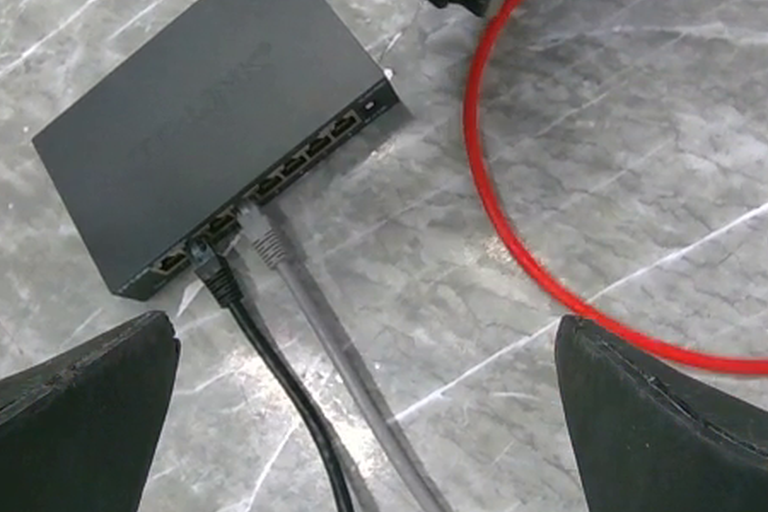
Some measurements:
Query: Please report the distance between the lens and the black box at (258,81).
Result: Approximately 12.2 inches.
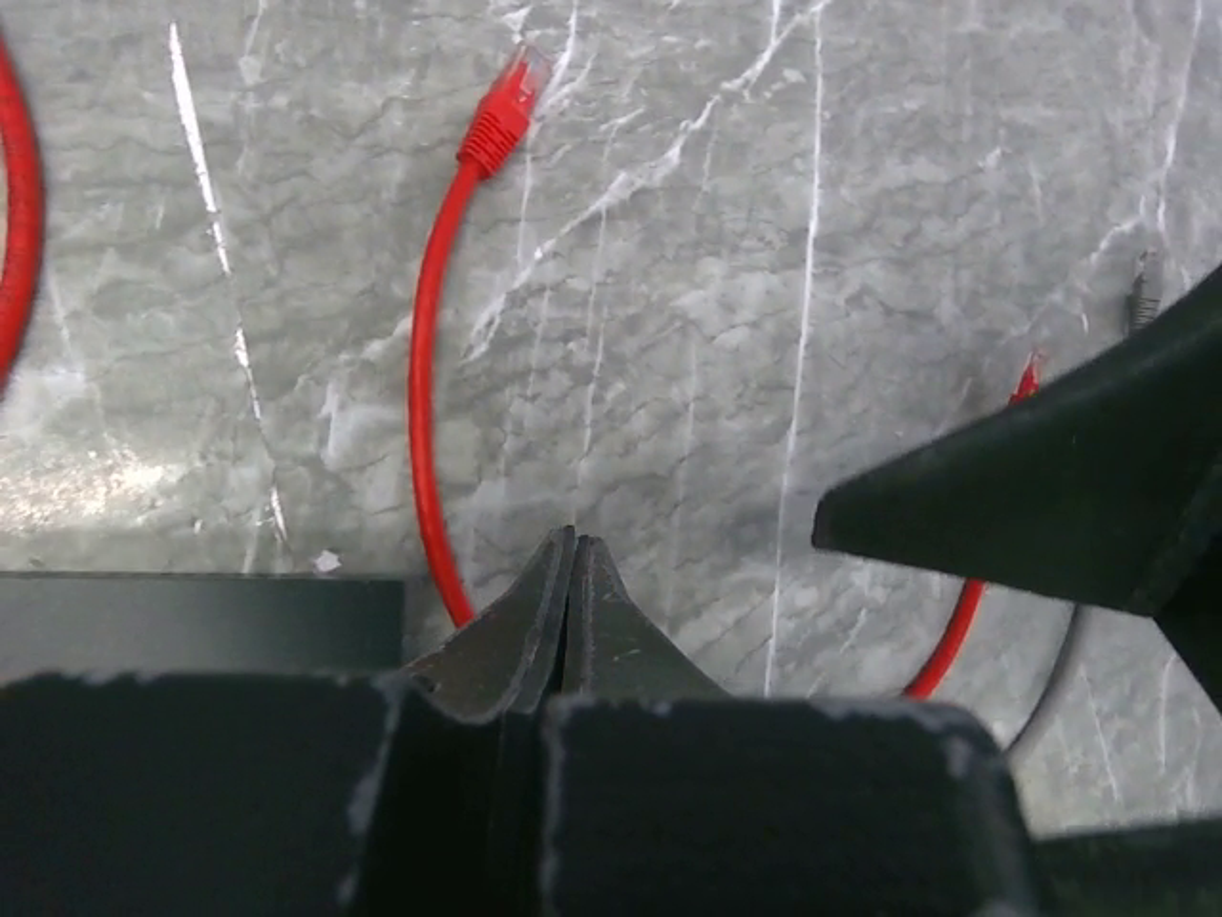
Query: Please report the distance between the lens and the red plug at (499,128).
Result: Approximately 8.2 inches.
